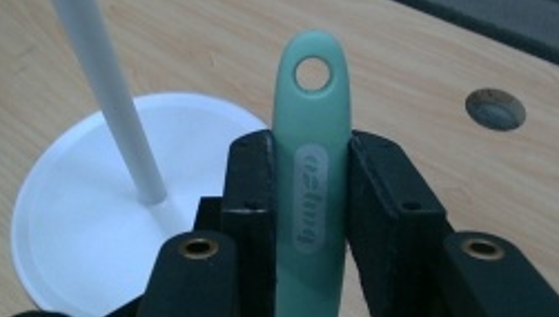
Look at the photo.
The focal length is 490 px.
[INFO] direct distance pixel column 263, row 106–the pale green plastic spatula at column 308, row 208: 32.1 centimetres.
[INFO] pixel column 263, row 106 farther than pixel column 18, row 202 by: 6.8 centimetres.
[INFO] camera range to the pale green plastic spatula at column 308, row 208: 10.6 centimetres.
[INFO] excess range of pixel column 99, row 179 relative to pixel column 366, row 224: 27.6 centimetres.
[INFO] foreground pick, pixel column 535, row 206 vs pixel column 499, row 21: Pixel column 535, row 206.
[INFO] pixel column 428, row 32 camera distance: 47.5 centimetres.
